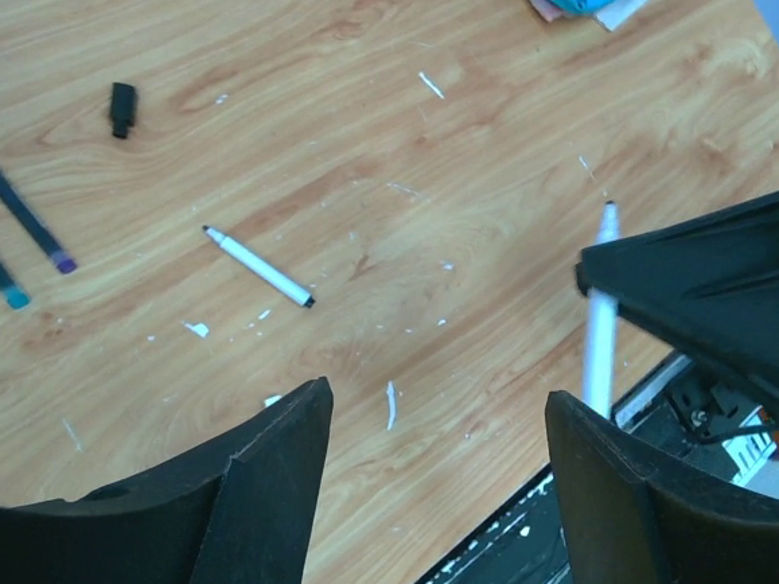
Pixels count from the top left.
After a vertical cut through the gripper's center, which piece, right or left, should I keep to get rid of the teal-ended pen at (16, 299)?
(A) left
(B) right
B
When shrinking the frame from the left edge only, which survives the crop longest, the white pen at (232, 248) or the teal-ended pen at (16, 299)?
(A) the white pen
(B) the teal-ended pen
A
